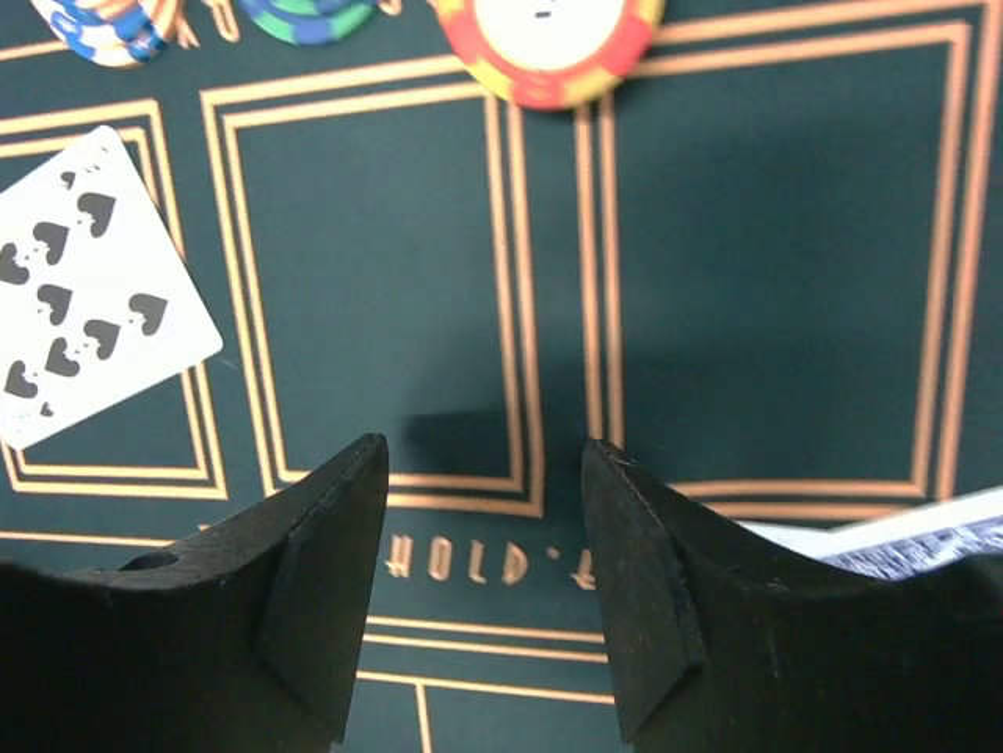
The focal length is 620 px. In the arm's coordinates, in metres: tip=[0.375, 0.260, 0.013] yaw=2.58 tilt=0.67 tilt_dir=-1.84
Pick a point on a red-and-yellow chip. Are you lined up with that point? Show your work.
Red-and-yellow chip: pixel (541, 54)
Spot straight below the gripper: (492, 443)
Offset right in the picture ≈ 0.014 m
Offset up in the picture ≈ 0.083 m
Picture right, in the arm's axes = (cos(yaw), sin(yaw)) = (cos(2.58), sin(2.58)) = (-0.846, 0.533)
Picture up, in the arm's axes = (-sin(yaw), cos(yaw)) = (-0.533, -0.846)
Move = offset right × picture right + offset up × picture up = 0.014 × (-0.846, 0.533) + 0.083 × (-0.533, -0.846) = (-0.056, -0.063) m
Goal = tip + move = (0.375, 0.260) + (-0.056, -0.063) = (0.319, 0.197) m
Length of the move = √((-0.056)² + (-0.063)²) = 0.084 m
Lined up (within 0.02 m)? 0.084 ≥ 0.02, so no
